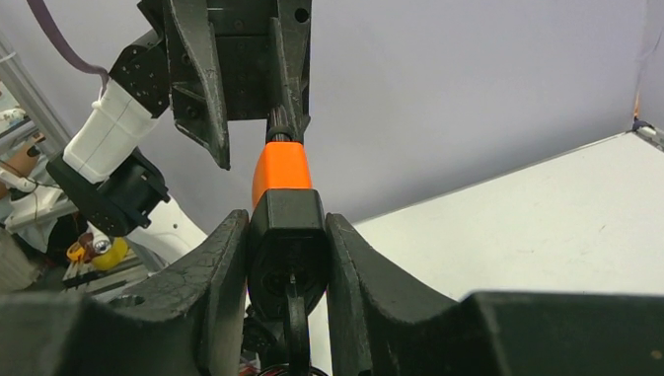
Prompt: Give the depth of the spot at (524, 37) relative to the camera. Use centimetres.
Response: 76.6 centimetres.

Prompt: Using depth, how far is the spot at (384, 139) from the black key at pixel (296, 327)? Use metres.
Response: 0.744 metres.

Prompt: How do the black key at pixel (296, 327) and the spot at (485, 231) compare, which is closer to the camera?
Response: The black key at pixel (296, 327).

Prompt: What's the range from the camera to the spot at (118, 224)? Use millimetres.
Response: 496 millimetres.

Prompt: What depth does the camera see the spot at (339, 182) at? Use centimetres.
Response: 88.1 centimetres.

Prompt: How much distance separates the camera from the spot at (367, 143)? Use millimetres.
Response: 837 millimetres.

